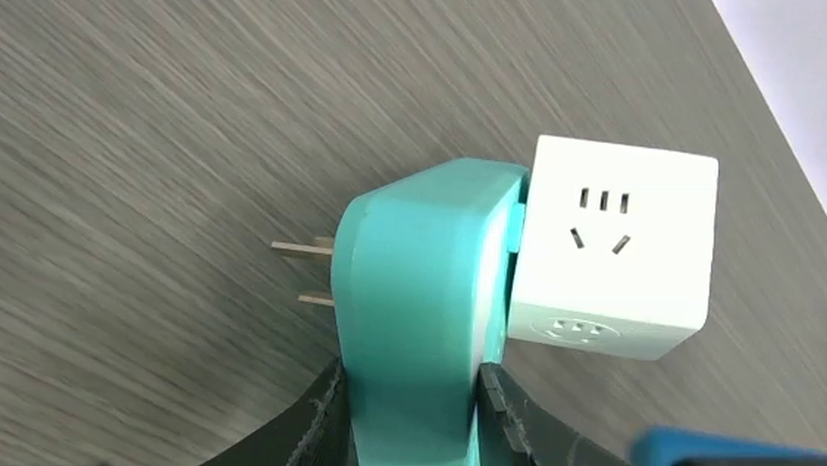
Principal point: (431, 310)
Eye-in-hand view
- how far is the white cube plug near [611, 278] from the camera along each axis (x right, y up, z backward)? give three numbers in metres.
= (0.053, 0.009, -0.171)
